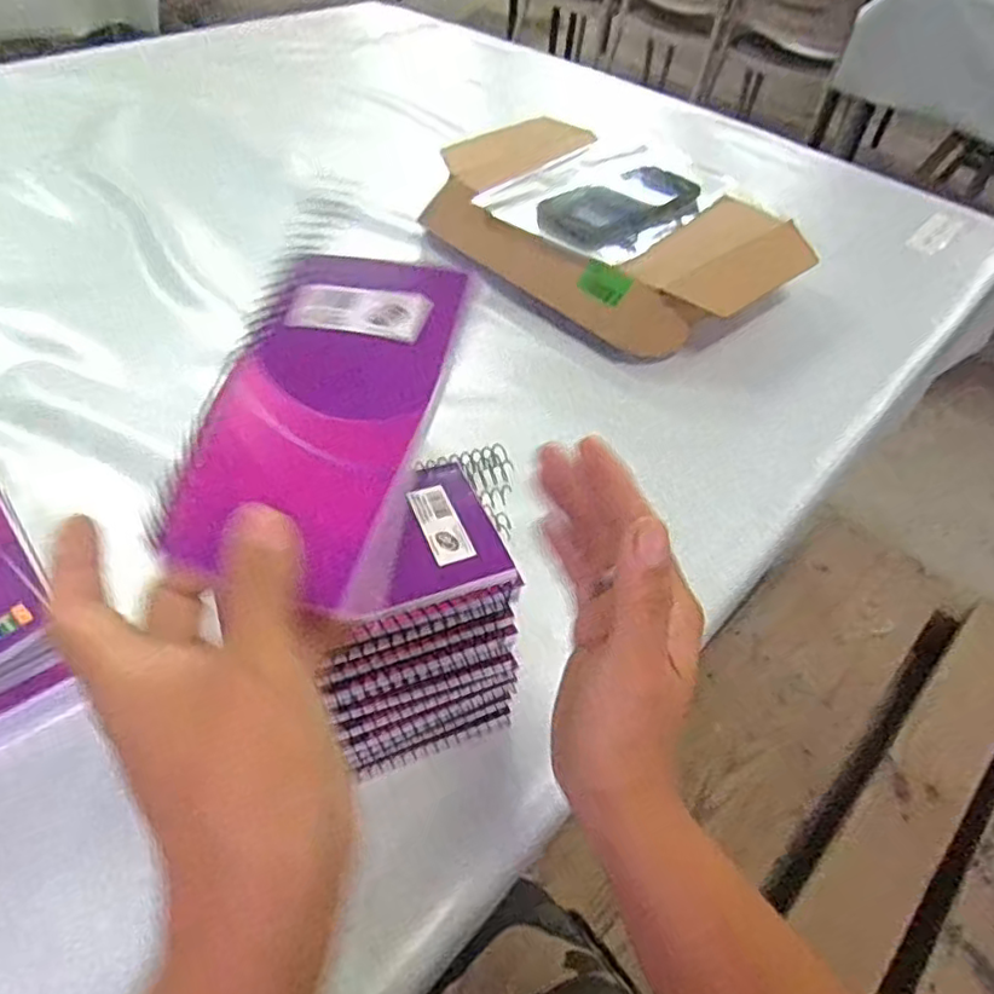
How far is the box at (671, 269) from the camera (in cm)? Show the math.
Edges: (442, 149), (767, 295)
True size ≈ 37.4 cm
Size in the image = √((767 - 442)² + (295 - 149)²) = 356 px
Focal length ≈ 720 px
Distance = focal length × true size / size in the image = 720 × 37.4 / 356 = 75.6 cm
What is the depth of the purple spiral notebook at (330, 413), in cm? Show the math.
Edges: (407, 262), (309, 607)
True size ≈ 12.5 cm
Size in the image = √((407 - 309)² + (607 - 262)²) = 359 px
Distance = focal length × true size / size in the image = 720 × 12.5 / 359 = 25.1 cm
